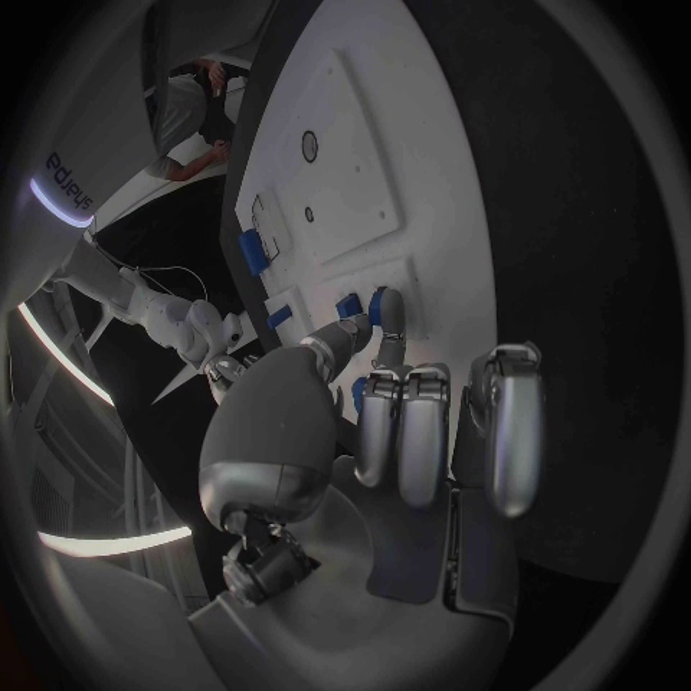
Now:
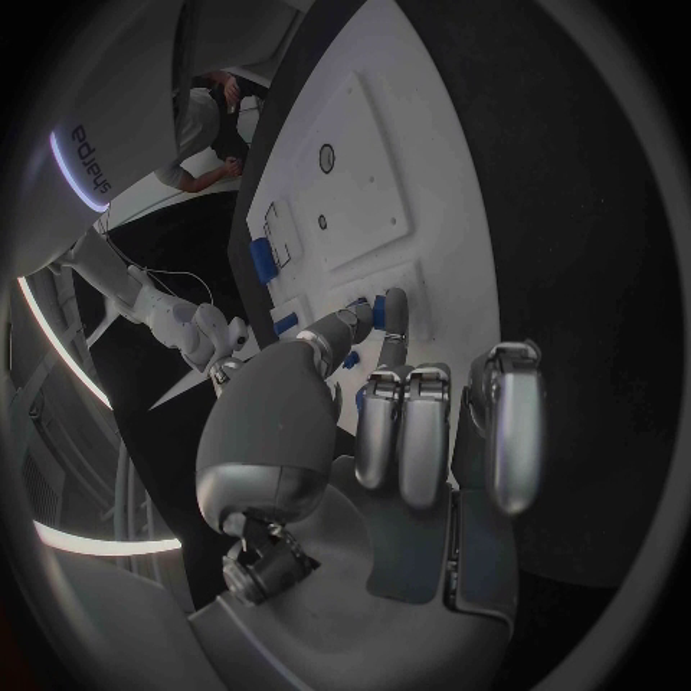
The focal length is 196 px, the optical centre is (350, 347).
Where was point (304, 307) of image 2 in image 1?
[297, 299]
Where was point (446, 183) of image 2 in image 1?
[441, 173]
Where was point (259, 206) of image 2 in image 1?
[246, 198]
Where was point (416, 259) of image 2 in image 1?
[408, 256]
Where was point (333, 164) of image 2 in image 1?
[316, 153]
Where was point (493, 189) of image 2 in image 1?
[493, 180]
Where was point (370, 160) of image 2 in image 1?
[356, 148]
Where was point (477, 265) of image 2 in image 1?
[474, 264]
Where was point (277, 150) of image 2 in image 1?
[259, 139]
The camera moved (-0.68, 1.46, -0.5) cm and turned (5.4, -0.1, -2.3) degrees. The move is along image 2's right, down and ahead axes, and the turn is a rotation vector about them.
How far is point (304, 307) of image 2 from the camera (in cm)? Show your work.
Same point in image 1: (297, 299)
Lens distortion: too large to triangulate
Depth by eye ≈ 27.5 cm
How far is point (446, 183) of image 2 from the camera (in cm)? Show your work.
Same point in image 1: (441, 173)
Lens distortion: too large to triangulate
Depth by eye ≈ 9.5 cm
